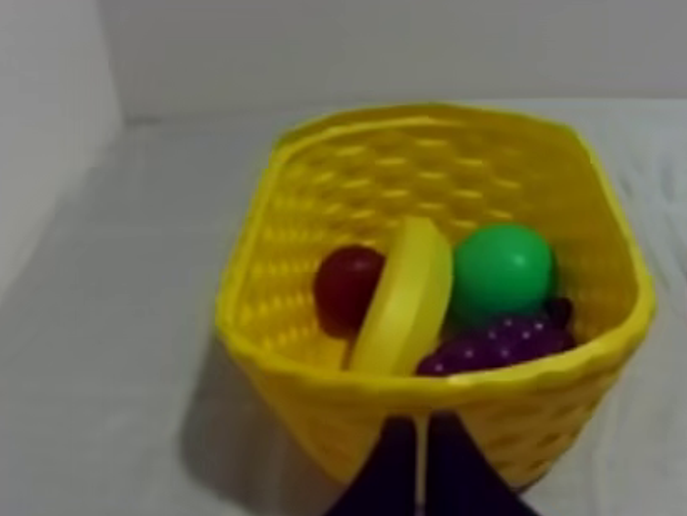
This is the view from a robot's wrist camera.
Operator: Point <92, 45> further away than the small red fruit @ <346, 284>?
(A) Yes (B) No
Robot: (A)
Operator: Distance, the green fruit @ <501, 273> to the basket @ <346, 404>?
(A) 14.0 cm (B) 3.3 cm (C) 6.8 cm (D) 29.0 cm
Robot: (A)
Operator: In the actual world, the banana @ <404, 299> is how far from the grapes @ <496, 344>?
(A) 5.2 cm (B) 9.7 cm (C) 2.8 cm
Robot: (A)
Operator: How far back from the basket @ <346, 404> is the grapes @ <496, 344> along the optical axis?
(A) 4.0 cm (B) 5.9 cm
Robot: (B)
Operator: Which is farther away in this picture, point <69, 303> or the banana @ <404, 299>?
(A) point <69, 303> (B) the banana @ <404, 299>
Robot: (A)
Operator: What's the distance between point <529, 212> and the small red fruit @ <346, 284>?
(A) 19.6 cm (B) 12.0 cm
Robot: (B)
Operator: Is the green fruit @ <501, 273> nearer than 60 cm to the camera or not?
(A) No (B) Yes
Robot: (B)
